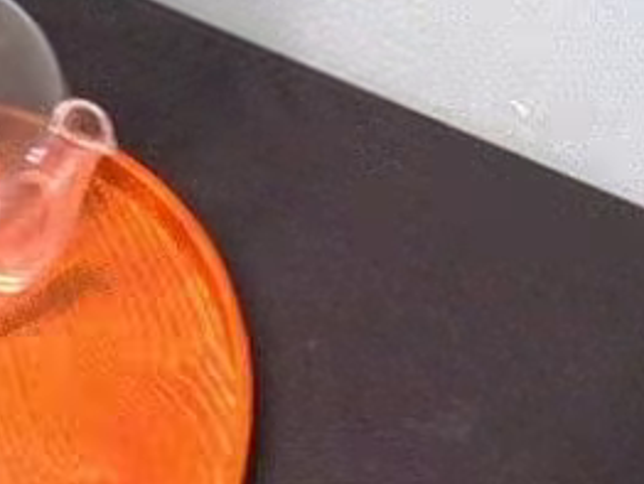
Prompt: Which one's further back, the point at (109, 468) or the point at (578, 281)?
Response: the point at (578, 281)

Prompt: What is the depth value of the point at (623, 89)? No need to be exact.
Response: 364 millimeters

Prompt: Estimate the true distance between the point at (596, 87) and the point at (394, 352). No need to be exact.
Response: 134 millimeters

Prompt: How far away from the viewer does the point at (596, 87) sit? No need to be exact.
Response: 370 millimeters

Prompt: Estimate the camera's range to the point at (399, 330). No need to be exact.
Response: 317 millimeters

Prompt: Is the separation between the point at (114, 470) and the camera under 600 millimeters?
Response: yes

Prompt: How far is the point at (394, 352) from me, looking through this camera? No need to be exact.
Response: 308 millimeters

Prompt: how far apart the point at (114, 470) and the point at (109, 468)
No need to be exact.
Response: 2 millimeters

